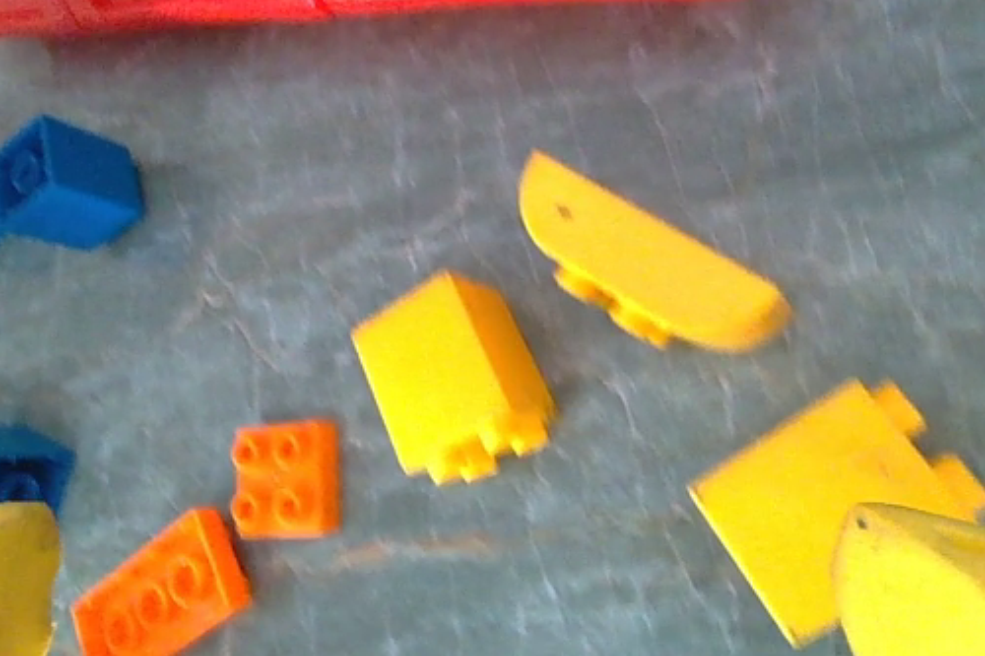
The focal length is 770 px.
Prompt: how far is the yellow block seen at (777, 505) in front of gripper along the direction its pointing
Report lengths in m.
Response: 0.040 m.

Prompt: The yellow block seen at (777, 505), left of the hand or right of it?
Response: Right.

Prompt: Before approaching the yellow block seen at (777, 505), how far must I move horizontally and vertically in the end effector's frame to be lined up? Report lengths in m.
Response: 0.062 m right and 0.033 m down.

